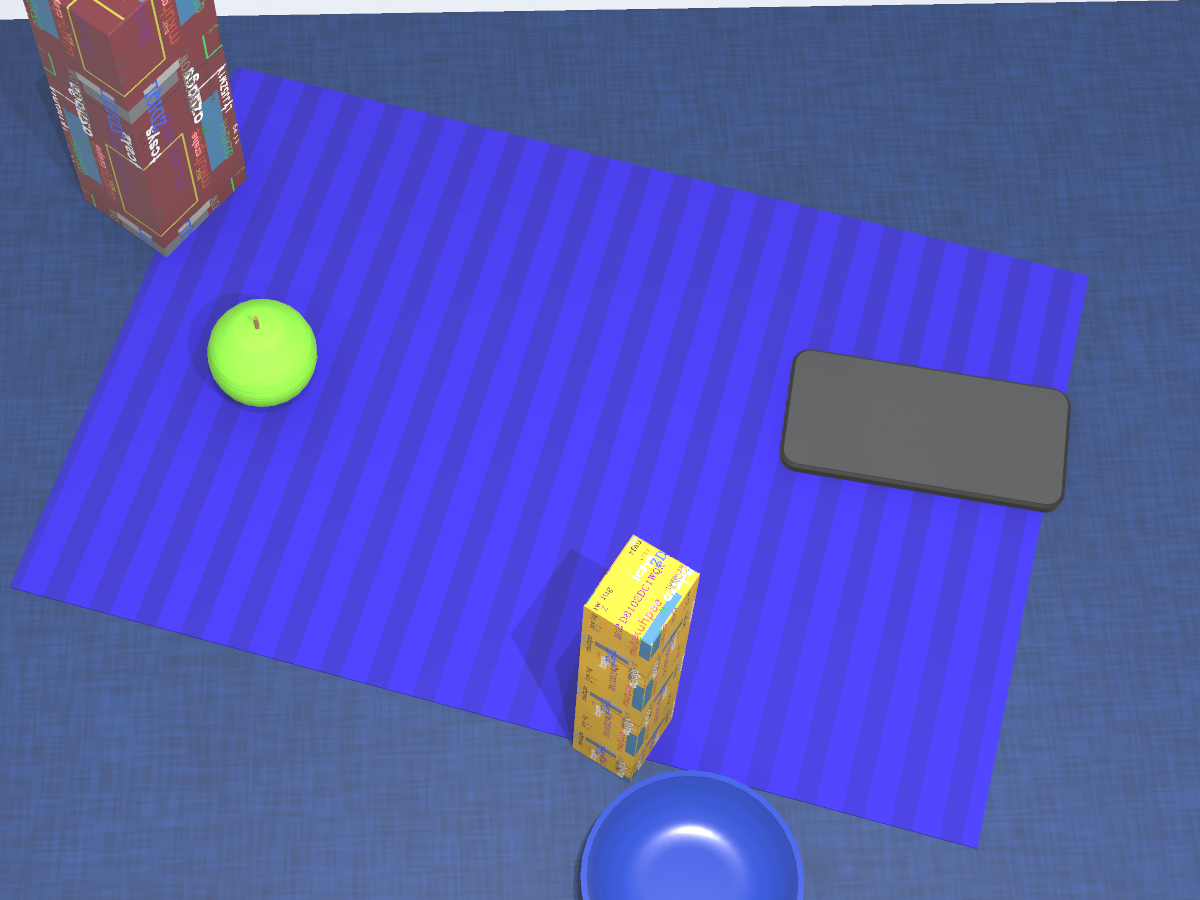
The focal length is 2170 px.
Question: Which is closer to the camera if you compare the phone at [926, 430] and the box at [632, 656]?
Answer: The box.

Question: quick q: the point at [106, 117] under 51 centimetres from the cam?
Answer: No.

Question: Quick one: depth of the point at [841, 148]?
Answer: Roughly 132 centimetres.

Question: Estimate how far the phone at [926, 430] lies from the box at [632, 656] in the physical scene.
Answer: Roughly 31 centimetres.

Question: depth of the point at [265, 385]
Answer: Roughly 119 centimetres.

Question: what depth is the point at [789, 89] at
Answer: Roughly 134 centimetres.

